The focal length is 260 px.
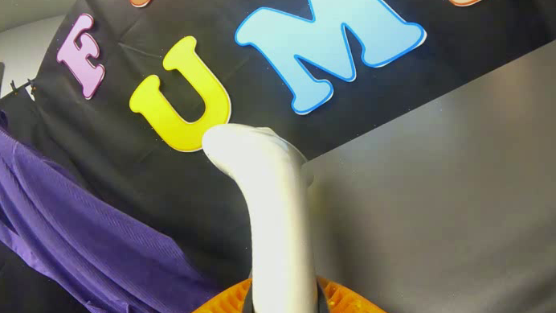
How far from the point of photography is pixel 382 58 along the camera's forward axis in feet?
1.571

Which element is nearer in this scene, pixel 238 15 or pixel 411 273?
pixel 411 273

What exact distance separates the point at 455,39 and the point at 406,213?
461 mm

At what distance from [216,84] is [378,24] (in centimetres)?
43.0

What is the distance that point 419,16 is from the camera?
1.321 ft

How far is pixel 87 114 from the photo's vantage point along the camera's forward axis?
0.816m

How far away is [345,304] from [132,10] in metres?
0.951

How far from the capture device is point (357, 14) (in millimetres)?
451

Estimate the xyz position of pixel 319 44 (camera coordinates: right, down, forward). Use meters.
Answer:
(0.088, -0.276, 0.516)

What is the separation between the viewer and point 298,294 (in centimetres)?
10.2

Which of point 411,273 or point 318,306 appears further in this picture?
point 411,273

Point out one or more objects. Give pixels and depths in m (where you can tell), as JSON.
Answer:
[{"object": "purple shirt", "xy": [82, 236], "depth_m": 0.211}, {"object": "garment steamer", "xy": [279, 253]}, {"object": "grey table", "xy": [484, 188], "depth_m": 0.155}, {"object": "black cloth wall", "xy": [210, 3], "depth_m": 0.554}]

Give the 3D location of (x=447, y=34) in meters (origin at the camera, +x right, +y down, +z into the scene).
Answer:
(0.339, -0.289, 0.397)

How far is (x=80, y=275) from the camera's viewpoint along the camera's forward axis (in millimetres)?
206

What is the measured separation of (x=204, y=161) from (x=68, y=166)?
0.709 meters

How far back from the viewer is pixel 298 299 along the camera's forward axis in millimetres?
100

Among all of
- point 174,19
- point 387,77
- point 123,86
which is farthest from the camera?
point 123,86

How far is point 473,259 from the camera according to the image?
12.0 centimetres
